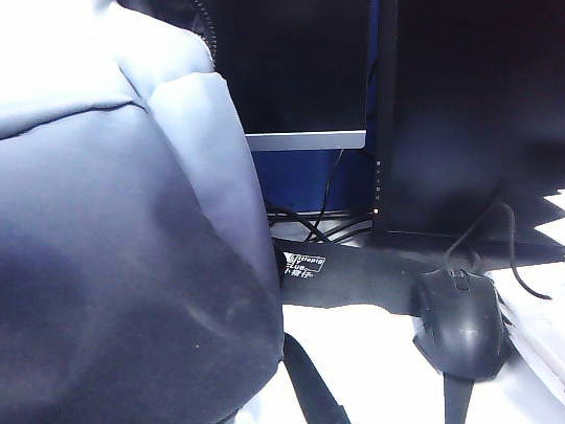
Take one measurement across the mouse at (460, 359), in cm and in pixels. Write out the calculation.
Actual size ≈ 6.0 cm
Edge pixels: (433, 367), (510, 347)
Apparent size = √((510 - 433)² + (367 - 347)²) = 80 px
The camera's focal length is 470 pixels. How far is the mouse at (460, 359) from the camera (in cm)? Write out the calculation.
Depth = focal length × actual size / apparent size = 470 × 6.0 / 80 = 35.2 cm
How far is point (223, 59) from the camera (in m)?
0.424
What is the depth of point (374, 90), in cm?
46.8
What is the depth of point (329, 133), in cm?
44.5
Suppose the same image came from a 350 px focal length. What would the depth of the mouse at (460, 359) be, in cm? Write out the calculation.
Depth = focal length × actual size / apparent size = 350 × 6.0 / 80 = 26.2 cm
